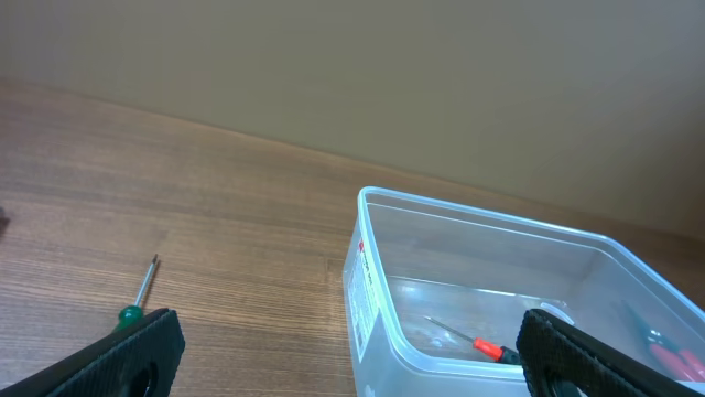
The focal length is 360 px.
The green screwdriver near 133,310 lies, in relation to the red-handled screwdriver near 500,353, on the left side of it in the image.
To place the green screwdriver near 133,310 at the container near 452,263, the robot would have to move it horizontally to the right in the image.
The vertical direction in the picture that takes the container near 452,263 to the red-handled screwdriver near 500,353 is down.
Pushing the green screwdriver near 133,310 to the container near 452,263 moves it, in depth from the camera, farther
